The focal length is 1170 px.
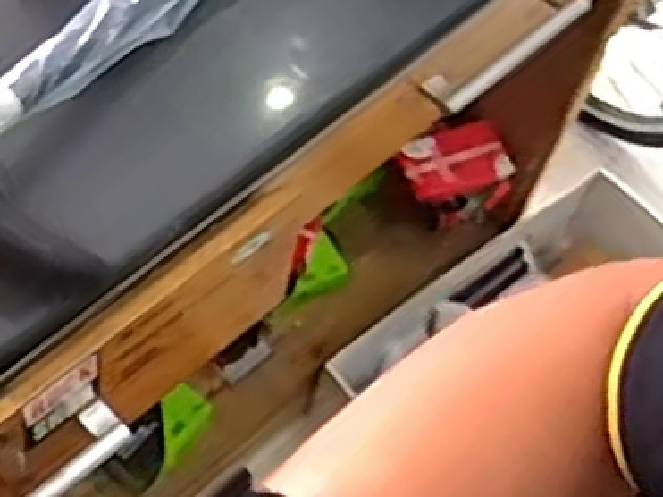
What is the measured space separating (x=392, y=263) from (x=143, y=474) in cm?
45.8

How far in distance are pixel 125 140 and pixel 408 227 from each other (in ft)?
2.361

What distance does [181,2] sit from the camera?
33.66 inches

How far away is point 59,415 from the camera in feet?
2.639

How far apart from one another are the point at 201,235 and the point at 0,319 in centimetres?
18.6

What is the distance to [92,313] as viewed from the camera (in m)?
0.758

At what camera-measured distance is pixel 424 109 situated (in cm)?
102.6

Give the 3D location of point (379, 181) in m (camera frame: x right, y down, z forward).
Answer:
(0.065, -0.094, 1.665)

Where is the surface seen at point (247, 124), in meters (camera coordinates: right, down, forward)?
(-0.071, -0.105, 0.990)

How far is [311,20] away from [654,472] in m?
0.612

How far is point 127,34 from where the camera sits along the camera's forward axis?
2.626 ft

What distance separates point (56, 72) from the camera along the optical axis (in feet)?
2.511

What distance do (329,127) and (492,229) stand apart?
2.404ft

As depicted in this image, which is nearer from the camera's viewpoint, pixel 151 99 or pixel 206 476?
pixel 151 99

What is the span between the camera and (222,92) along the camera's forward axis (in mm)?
973

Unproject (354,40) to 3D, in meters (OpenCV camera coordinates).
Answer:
(0.018, -0.165, 0.933)

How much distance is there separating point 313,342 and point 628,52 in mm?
680

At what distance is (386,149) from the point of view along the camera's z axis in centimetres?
105.5

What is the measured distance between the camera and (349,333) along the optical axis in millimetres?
1630
